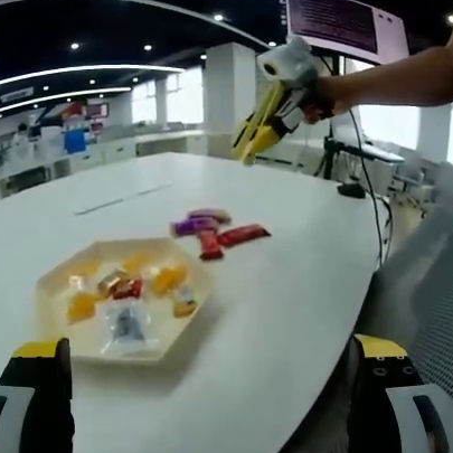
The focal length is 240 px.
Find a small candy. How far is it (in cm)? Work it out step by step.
Pixel: (187, 227)
Endpoints: (171, 230), (217, 221)
Span in pixels = √((217 − 171)² + (230 − 221)²) = 47 px
Real span ≈ 8.1 cm
Distance = focal length × real span ÷ span in pixels = 240 × 8.1 ÷ 47 = 41.4 cm
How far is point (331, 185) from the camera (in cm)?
71.7
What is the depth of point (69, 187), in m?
0.763
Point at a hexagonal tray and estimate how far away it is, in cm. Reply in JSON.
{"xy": [87, 334], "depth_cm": 20.2}
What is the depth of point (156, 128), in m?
4.213
